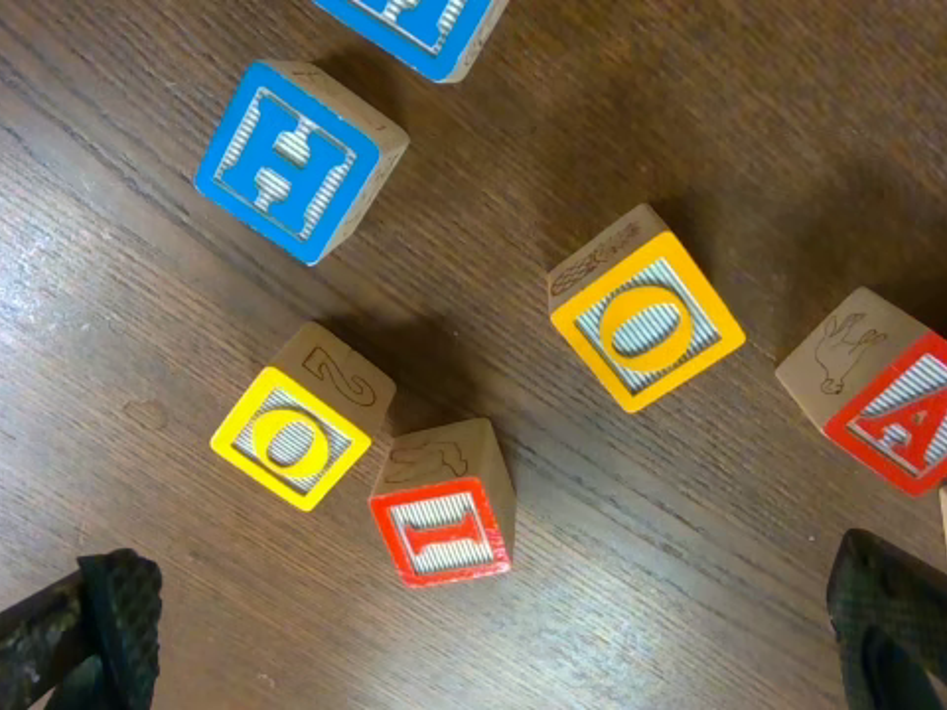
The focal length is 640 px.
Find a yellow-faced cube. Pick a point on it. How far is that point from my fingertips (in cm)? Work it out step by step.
Where the fingertips would meet: pixel (468, 582), depth ~ 9.5 cm
Yellow-faced cube: pixel (642, 318), depth ~ 13.2 cm
Forward = object depth - fingertip depth = 13.2 - 9.5 = 3.7 cm
Right of the fingertips ~ 3.5 cm
Down from the fingertips ~ -4.1 cm
Distance = sqrt(forward**2 + right**2 + down**2) = sqrt(3.7**2 + 3.5**2 + (-4.1)**2) = 6.5 cm
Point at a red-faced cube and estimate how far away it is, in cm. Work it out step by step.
Location: (444, 499)
Edges: (426, 430), (460, 580)
Size in the image = sqrt((460 - 426)**2 + (580 - 430)**2) = 154 px
True size ~ 4.0 cm
Depth = focal length * true size / size in the image = 640 * 4.0 / 154 = 16.6 cm
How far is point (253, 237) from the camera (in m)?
0.17
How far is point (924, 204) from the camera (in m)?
0.14
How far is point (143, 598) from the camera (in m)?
0.09
